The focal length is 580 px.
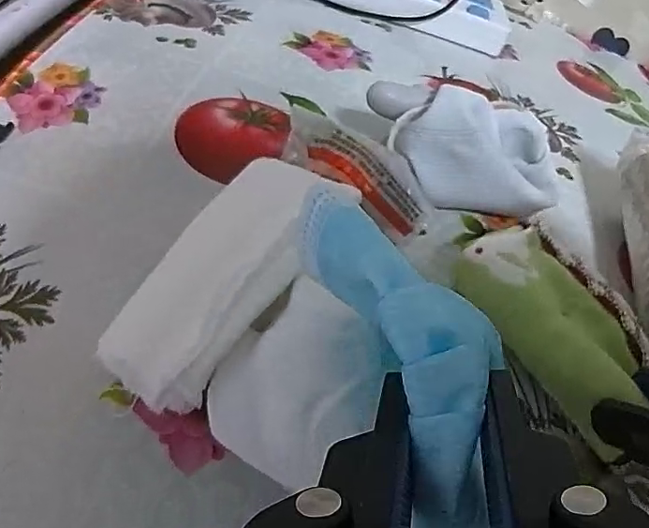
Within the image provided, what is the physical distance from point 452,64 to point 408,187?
0.197 meters

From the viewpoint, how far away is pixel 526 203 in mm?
256

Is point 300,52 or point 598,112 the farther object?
point 598,112

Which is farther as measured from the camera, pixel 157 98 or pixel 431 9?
pixel 431 9

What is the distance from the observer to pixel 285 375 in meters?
0.153

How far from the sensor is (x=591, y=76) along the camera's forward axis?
47.6 centimetres

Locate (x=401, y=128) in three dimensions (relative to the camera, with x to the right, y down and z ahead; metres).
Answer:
(0.034, -0.062, 0.256)

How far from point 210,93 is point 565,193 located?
8.36 inches

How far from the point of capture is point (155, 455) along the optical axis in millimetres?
168

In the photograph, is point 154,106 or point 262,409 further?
point 154,106

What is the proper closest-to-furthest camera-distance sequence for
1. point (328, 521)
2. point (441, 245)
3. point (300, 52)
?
1. point (328, 521)
2. point (441, 245)
3. point (300, 52)

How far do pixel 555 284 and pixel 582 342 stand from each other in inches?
1.11

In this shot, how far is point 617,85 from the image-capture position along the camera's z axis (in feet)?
1.599

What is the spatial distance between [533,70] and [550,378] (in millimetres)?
324

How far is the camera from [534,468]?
85mm

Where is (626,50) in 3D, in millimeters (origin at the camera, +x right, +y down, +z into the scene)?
(320, -235, 534)

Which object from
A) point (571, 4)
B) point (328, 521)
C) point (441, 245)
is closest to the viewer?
point (328, 521)

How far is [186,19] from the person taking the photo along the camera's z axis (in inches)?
13.40

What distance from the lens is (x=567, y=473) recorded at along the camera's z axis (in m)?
0.083

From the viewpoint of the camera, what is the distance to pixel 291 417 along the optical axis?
14.9cm

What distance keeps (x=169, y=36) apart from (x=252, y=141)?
0.108 m

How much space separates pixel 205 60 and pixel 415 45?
0.555 feet

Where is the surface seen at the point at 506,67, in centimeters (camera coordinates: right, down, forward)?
(14.1, -15.8, 42.4)
